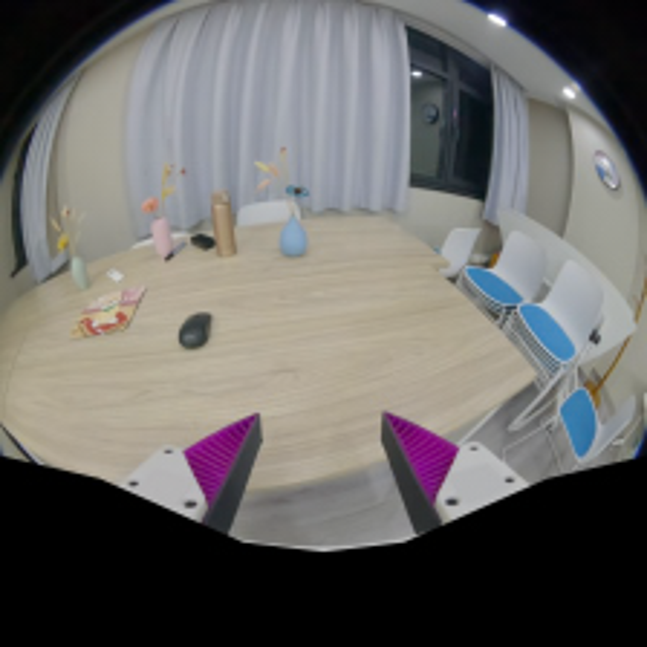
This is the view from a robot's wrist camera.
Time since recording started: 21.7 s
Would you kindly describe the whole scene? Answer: A gripper with two purple-ridged fingers faces a large pale wooden table in a room with light curtains and a dark window. On the table are vases with flowers, a tan bottle-like container, a black computer mouse and a colourful booklet or card. White chairs with blue seats stand to the right.
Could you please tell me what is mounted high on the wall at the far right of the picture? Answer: A round wall clock
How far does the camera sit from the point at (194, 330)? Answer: 17.1 inches
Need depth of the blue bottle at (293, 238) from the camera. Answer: 27.8 inches
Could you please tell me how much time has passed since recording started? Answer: 21.7 seconds have passed since recording started.
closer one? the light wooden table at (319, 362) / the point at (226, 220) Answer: the light wooden table
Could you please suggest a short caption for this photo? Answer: Gripper facing a meeting room table
